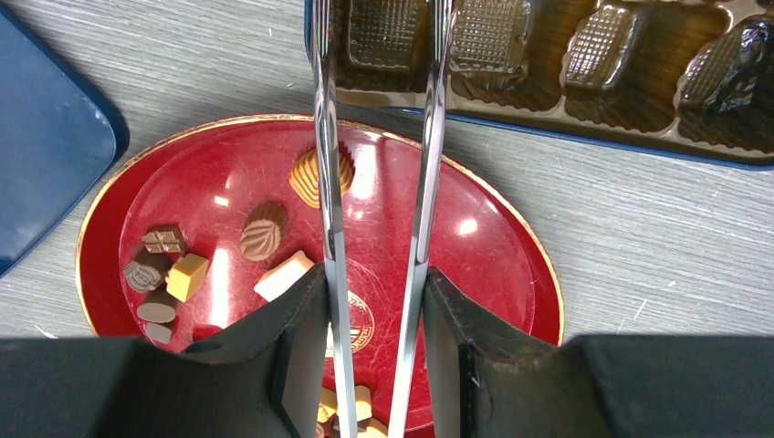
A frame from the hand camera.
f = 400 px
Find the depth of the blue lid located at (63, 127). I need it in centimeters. approximately 21.1 centimeters
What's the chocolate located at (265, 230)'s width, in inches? approximately 0.8 inches
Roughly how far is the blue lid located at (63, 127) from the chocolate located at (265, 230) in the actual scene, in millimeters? approximately 121 millimeters
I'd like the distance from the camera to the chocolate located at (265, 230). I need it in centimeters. approximately 21.9 centimeters
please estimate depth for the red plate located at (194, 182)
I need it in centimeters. approximately 22.3 centimeters
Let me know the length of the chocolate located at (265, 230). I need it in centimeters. approximately 3.7 centimeters
